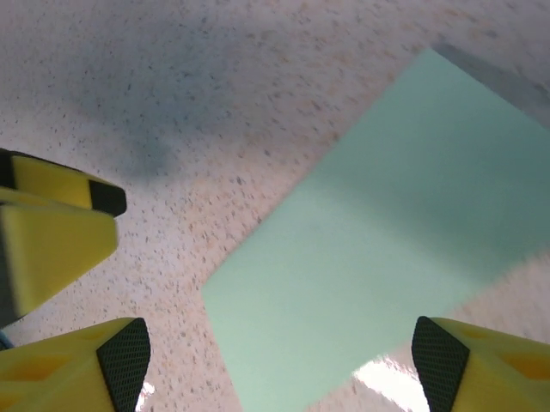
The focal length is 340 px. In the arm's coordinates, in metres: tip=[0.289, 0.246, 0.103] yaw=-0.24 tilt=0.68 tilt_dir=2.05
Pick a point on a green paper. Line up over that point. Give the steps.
Green paper: at (426, 202)
Spot straight below the gripper: (367, 279)
Error right in the image ≈ 0.029 m
Error up in the image ≈ 0.040 m
Image right, in the arm's axes = (cos(yaw), sin(yaw)) = (cos(-0.24), sin(-0.24)) = (0.971, -0.238)
Image up, in the arm's axes = (-sin(yaw), cos(yaw)) = (0.238, 0.971)
Move = error right · image right + error up · image up = 0.029 · (0.971, -0.238) + 0.040 · (0.238, 0.971) = (0.038, 0.032) m
Target = tip + move = (0.289, 0.246) + (0.038, 0.032) = (0.327, 0.278) m
Distance to move = √(0.038² + 0.032²) = 0.050 m
Lined up before the move (within 0.02 m)? 0.050 ≥ 0.02, so no
